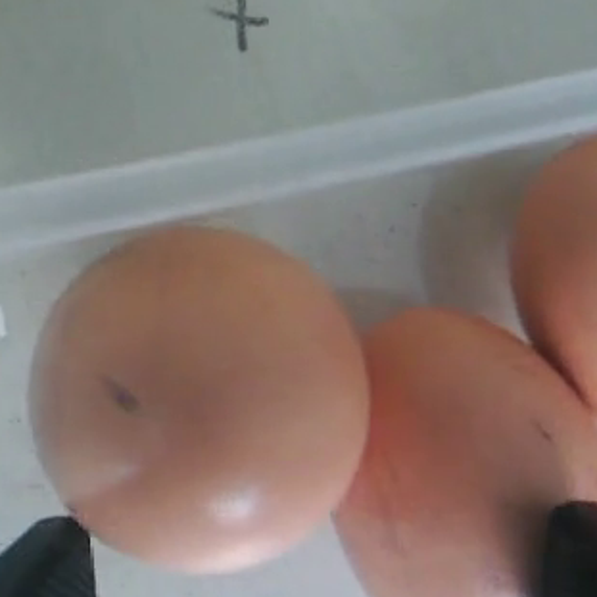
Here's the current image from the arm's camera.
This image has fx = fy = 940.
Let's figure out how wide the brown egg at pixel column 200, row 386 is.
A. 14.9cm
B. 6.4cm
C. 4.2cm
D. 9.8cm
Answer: C
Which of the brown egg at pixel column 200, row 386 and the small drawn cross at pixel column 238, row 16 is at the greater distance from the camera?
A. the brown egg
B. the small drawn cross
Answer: B
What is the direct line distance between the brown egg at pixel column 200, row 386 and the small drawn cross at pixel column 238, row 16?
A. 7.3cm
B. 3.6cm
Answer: A
